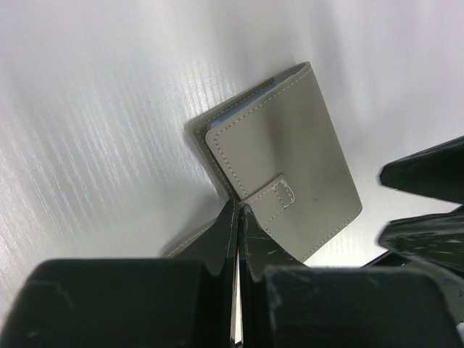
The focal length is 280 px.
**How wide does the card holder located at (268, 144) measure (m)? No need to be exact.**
0.07 m

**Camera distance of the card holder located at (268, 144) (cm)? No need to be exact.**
15 cm

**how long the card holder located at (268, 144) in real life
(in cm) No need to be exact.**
10 cm

